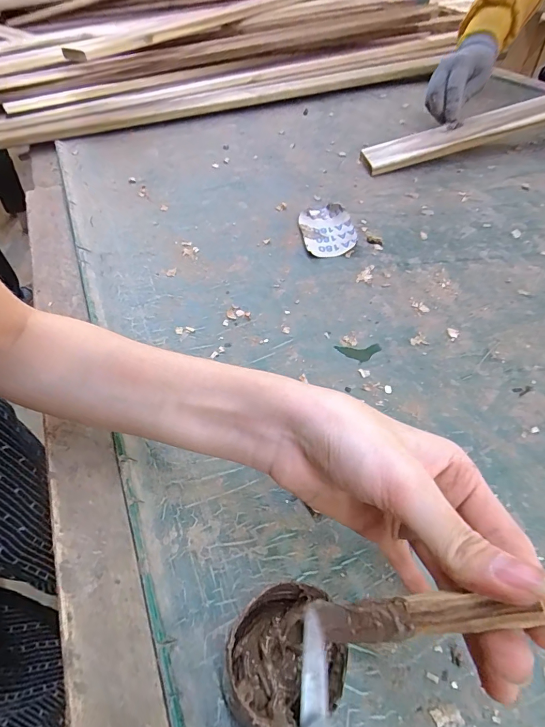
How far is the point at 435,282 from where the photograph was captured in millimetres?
400

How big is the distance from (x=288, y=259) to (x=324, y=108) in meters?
0.476

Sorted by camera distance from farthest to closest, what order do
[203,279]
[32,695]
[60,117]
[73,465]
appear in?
[60,117] > [32,695] > [203,279] > [73,465]

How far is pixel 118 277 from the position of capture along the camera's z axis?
0.416 meters

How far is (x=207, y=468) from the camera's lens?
27.3cm

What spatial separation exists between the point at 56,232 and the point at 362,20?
81.2 cm

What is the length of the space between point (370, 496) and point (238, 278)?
319 mm

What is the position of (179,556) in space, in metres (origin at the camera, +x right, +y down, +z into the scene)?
(-0.055, 0.114, 0.230)

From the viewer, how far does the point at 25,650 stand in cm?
61.2

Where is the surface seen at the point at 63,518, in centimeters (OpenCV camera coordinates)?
(-13.9, 10.3, 25.9)

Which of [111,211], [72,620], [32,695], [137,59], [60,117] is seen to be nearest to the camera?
[72,620]

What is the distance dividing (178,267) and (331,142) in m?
0.369

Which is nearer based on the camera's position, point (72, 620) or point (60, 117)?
point (72, 620)

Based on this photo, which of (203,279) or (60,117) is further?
(60,117)

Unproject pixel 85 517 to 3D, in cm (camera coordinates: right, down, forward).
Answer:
(-12.5, 10.3, 26.0)

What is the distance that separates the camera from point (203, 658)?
0.198 meters

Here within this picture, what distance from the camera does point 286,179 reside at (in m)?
0.563

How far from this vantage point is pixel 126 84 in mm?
746

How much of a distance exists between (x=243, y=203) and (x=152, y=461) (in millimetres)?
381

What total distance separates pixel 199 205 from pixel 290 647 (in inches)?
19.83

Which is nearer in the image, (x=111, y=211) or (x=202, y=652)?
(x=202, y=652)

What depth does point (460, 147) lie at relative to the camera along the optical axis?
1.810ft

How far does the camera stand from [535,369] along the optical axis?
324 millimetres
